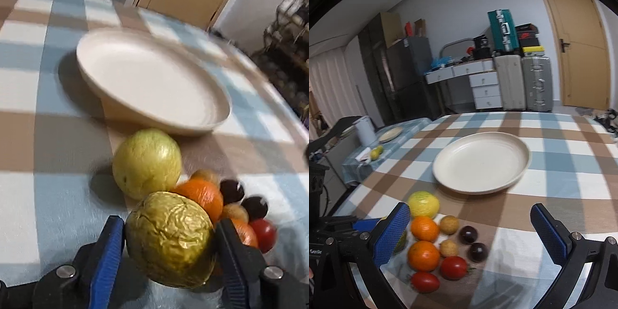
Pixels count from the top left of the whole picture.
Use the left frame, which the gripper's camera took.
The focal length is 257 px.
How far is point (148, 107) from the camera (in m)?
0.298
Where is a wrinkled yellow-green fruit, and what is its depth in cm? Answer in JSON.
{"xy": [172, 246], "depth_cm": 10.8}
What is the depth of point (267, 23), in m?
2.324
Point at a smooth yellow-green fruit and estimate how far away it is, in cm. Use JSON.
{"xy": [147, 162], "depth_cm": 17.7}
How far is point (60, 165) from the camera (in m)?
0.192
